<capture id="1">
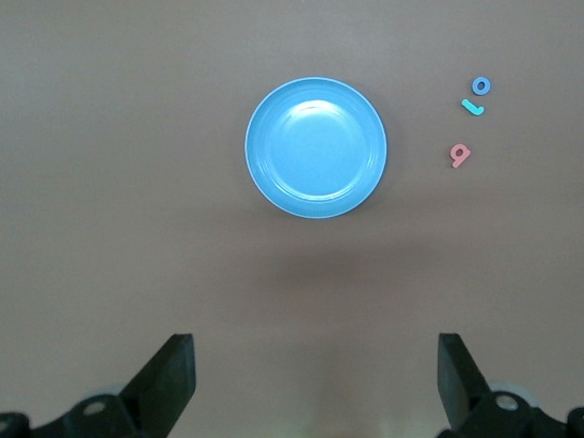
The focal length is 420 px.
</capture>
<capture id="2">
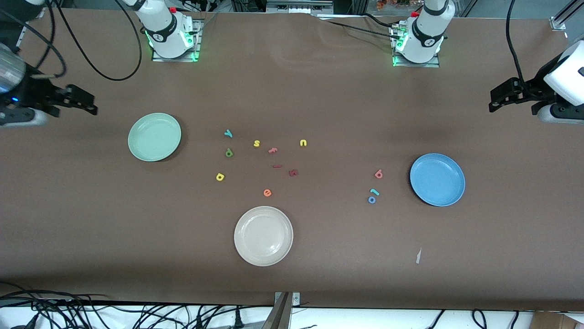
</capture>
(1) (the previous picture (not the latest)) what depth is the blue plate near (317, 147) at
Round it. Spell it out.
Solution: Sixty centimetres.
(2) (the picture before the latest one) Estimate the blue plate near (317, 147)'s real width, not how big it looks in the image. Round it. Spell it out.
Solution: Twenty centimetres.
